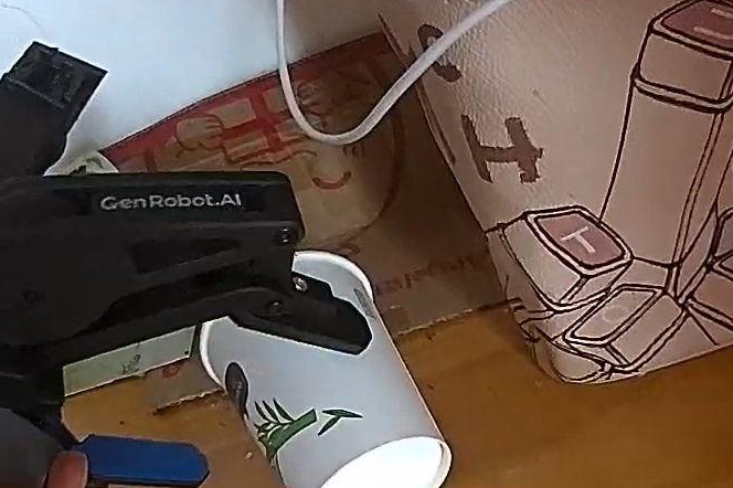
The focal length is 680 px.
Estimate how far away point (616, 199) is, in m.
0.184
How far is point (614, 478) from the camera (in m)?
0.222
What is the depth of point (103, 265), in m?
0.138
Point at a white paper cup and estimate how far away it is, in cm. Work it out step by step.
Position in the image: (348, 431)
Opposite edges: (261, 445), (398, 355)
Size in pixels = sqrt((398 - 261)^2 + (445 - 355)^2) = 164 px
Actual size: about 5.4 cm
Distance = focal length * actual size / size in pixels = 680 * 5.4 / 164 = 22.4 cm
